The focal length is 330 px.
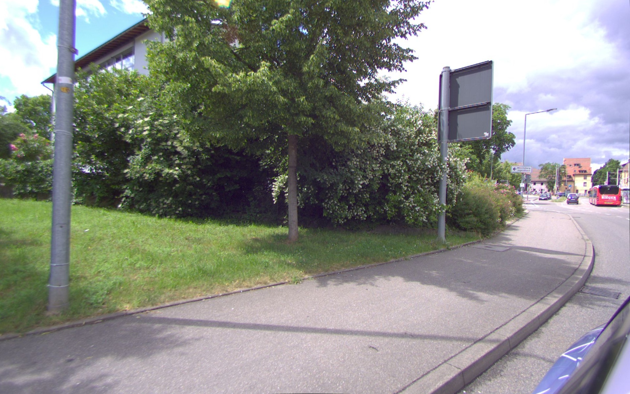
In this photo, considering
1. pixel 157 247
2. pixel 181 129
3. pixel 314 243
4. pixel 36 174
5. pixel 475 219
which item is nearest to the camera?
pixel 157 247

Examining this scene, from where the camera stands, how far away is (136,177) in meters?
10.5

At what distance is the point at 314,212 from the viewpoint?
37.2 feet

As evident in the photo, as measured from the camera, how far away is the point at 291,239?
788cm

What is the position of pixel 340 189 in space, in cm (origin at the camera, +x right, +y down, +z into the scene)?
(77, -9, 845)

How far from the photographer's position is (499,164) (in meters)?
64.8

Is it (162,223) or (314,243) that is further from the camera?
(162,223)

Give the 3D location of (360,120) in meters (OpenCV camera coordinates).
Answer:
(0.98, -1.38, 6.40)

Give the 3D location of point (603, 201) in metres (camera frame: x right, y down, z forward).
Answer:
(41.24, 1.10, 45.87)

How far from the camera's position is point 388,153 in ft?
32.6

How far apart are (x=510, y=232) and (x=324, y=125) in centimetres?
892

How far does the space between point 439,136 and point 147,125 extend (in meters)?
8.98

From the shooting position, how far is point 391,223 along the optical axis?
35.4 feet

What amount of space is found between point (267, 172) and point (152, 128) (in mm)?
3996

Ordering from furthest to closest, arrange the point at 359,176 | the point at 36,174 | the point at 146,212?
1. the point at 36,174
2. the point at 146,212
3. the point at 359,176

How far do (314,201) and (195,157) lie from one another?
4.22 metres

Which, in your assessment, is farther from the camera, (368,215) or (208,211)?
(208,211)

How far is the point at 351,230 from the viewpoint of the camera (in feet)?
35.5

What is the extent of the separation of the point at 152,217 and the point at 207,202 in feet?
6.08

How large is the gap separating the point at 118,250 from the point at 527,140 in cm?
3170

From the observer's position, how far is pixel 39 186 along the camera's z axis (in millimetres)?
13580

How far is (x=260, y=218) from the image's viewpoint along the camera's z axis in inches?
452

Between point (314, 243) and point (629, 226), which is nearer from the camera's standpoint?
point (314, 243)
